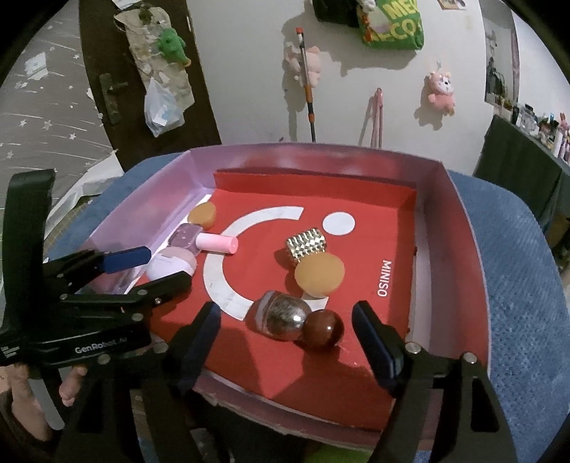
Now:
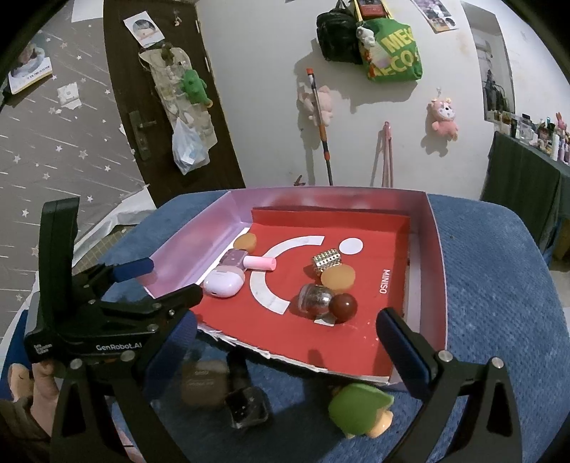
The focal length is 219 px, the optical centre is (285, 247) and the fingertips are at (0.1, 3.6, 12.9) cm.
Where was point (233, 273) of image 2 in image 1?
[180, 259]
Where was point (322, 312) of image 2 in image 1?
[292, 337]
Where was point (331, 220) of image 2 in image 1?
[314, 187]
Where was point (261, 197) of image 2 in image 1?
[227, 157]
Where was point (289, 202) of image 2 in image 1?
[262, 163]
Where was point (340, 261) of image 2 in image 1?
[323, 247]
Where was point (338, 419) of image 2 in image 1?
out of view
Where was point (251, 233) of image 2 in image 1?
[211, 203]
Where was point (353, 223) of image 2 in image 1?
[342, 192]
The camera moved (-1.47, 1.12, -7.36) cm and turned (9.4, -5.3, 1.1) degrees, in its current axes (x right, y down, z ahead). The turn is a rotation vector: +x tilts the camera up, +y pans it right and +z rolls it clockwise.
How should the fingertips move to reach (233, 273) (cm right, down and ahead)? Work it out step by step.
In image 1: (180, 259)
Lens distortion: too large to triangulate
Depth by eye ≈ 26.1 cm
Right of the camera = (x - centre x) × depth / focal length = (233 - 285) × 26.1 / 219 = -6.2 cm
Down from the camera = (y - centre y) × depth / focal length = (273 - 247) × 26.1 / 219 = 3.1 cm
From the fingertips = (right, down, depth) - fingertips = (-6.2, 3.1, 26.1) - (0.1, 3.6, 12.9) = (-6.3, -0.5, 13.2) cm
Between the fingers? no
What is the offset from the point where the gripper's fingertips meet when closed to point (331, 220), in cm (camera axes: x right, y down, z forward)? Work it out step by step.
In image 1: (314, 187)
Lens distortion: small
With the camera's turn undone = (314, 187) rotated by (-9.4, 5.3, -1.1) degrees = (333, 223)
Shift in y = 223 - 220 = 3 px, too small to triangulate
Depth by eye ≈ 31.4 cm
Right of the camera ≈ 6.7 cm
Down from the camera ≈ -4.0 cm
From the fingertips = (right, down, depth) - fingertips = (6.7, -4.0, 31.4) - (0.1, 3.6, 12.9) = (6.6, -7.6, 18.5) cm
Between the fingers? no
